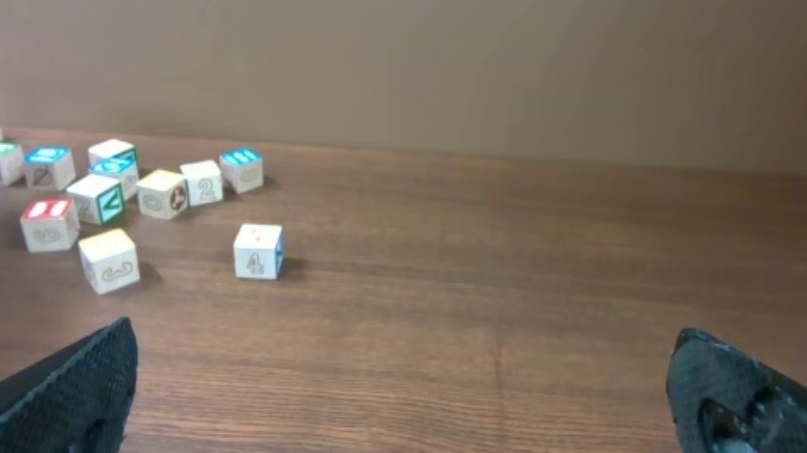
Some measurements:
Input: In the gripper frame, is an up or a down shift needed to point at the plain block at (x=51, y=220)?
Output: down
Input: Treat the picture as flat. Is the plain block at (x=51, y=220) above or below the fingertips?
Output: above
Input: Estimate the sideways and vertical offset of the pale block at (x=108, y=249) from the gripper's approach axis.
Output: 8.2 inches left; 5.9 inches down
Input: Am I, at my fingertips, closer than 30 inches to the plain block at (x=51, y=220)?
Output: yes
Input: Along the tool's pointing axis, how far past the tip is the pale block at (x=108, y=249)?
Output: around 9.7 inches
